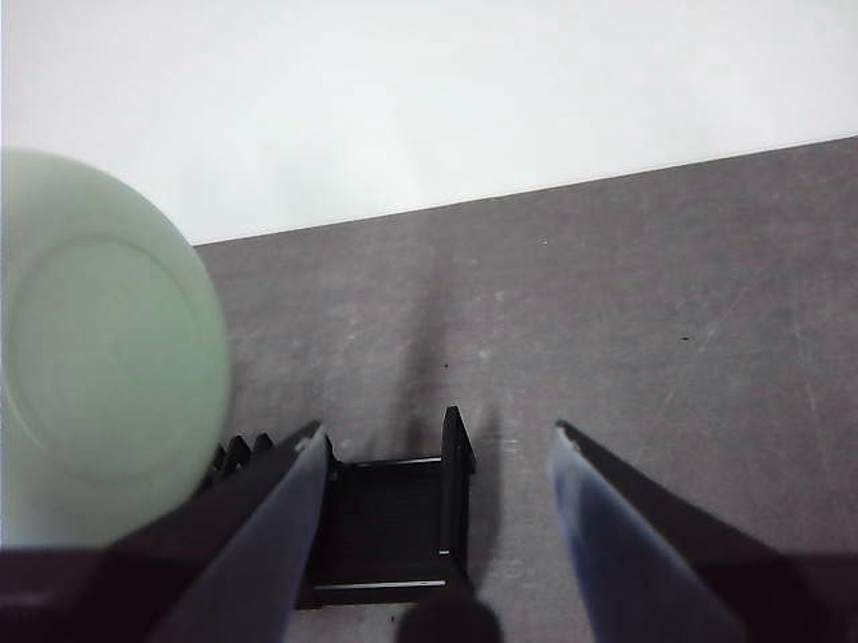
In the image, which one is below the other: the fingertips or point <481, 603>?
point <481, 603>
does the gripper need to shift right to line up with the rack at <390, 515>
no
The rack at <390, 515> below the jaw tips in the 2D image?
yes
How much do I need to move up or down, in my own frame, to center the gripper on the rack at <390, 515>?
256 mm down
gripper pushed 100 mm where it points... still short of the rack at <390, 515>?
yes
